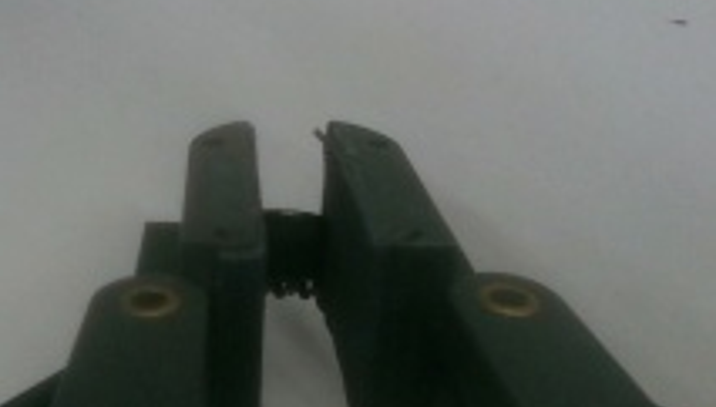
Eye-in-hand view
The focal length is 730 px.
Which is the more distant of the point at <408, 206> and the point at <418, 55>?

The point at <418, 55> is more distant.

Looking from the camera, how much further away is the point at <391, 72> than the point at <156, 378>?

Roughly 9.3 centimeters.

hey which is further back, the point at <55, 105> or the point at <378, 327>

My answer is the point at <55, 105>.

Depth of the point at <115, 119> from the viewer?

It's about 14.1 centimeters away.

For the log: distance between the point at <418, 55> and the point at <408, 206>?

7.8 centimeters or so.

